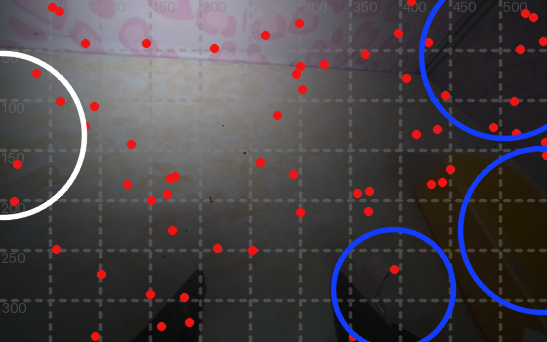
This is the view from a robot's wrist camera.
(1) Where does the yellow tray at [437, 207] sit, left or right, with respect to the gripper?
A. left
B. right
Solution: B
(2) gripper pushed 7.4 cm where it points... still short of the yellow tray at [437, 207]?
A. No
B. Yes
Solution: B
